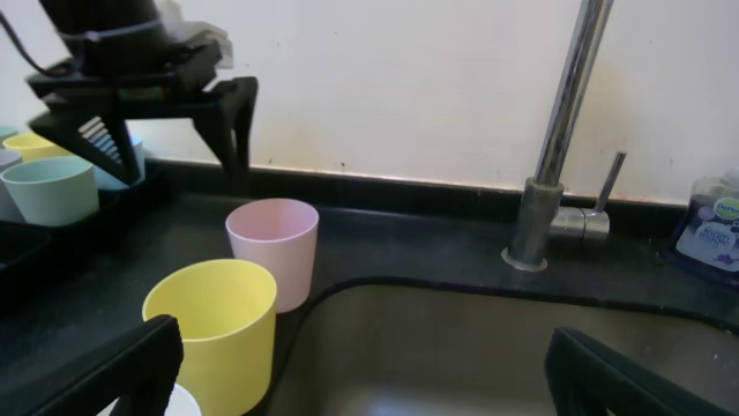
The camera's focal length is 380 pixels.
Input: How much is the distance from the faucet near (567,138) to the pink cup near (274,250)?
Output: 10.9 inches
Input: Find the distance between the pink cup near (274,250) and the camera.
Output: 11.3 inches
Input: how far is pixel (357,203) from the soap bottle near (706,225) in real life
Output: 15.1 inches
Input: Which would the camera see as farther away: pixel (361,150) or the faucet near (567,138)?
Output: Pixel (361,150)
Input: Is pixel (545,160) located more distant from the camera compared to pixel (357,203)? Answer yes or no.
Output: No
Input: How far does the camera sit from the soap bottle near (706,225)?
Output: 15.5 inches
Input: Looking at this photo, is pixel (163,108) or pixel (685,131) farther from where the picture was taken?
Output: Pixel (685,131)
